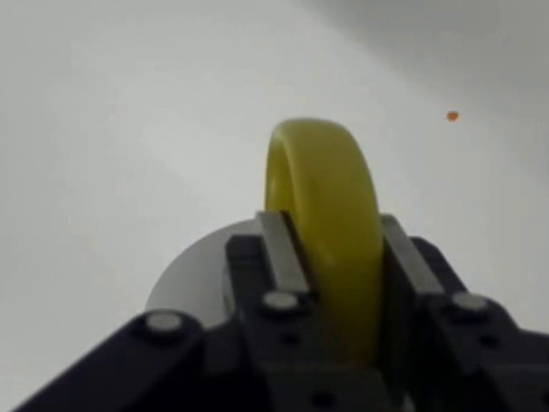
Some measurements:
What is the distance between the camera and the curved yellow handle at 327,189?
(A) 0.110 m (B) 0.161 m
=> (B) 0.161 m
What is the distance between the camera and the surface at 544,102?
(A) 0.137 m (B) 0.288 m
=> (B) 0.288 m
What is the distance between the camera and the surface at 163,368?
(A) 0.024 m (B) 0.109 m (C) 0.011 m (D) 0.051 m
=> (B) 0.109 m
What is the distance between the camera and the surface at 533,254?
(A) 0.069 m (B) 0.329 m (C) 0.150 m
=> (B) 0.329 m
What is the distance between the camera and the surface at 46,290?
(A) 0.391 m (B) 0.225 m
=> (A) 0.391 m
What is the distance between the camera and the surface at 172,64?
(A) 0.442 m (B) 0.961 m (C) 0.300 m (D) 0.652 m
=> (C) 0.300 m
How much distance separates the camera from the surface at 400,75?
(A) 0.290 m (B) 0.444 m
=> (A) 0.290 m
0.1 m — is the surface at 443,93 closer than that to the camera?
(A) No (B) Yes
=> (A) No
